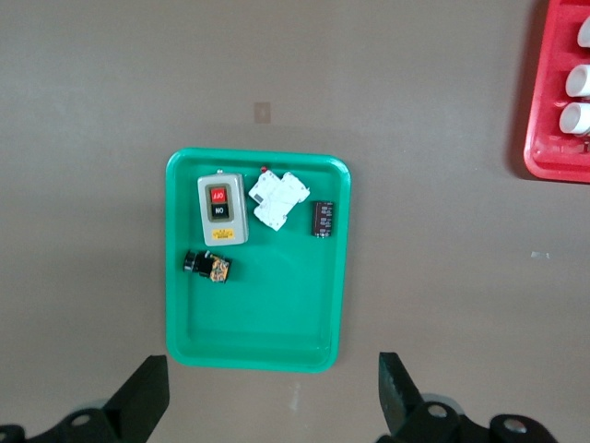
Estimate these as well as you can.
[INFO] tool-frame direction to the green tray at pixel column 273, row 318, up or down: down
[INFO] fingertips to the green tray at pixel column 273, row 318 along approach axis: 39cm
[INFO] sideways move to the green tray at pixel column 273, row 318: left 3cm
